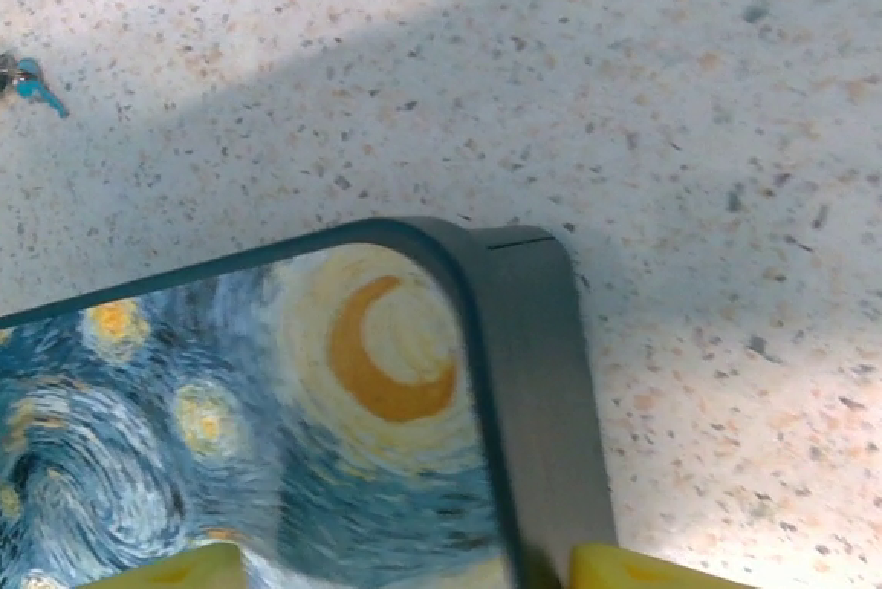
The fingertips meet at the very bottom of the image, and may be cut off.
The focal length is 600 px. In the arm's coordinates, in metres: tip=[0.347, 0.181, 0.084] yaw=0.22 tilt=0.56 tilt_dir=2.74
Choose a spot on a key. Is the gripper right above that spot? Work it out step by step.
Key: pixel (31, 87)
Where the gripper would land: (403, 572)
Gap right in the picture ≈ -0.190 m
Gap up in the picture ≈ 0.114 m
Picture right, in the arm's axes = (cos(yaw), sin(yaw)) = (cos(0.22), sin(0.22)) = (0.976, 0.218)
Picture up, in the arm's axes = (-sin(yaw), cos(yaw)) = (-0.218, 0.976)
Move = gap right * picture right + gap up * picture up = -0.190 * (0.976, 0.218) + 0.114 * (-0.218, 0.976) = (-0.210, 0.070) m
Target = tip + move = (0.347, 0.181) + (-0.210, 0.070) = (0.137, 0.251) m
Distance to move = sqrt((-0.210)^2 + 0.070^2) = 0.221 m
Lined up (within 0.02 m)? 0.221 >= 0.02, so no
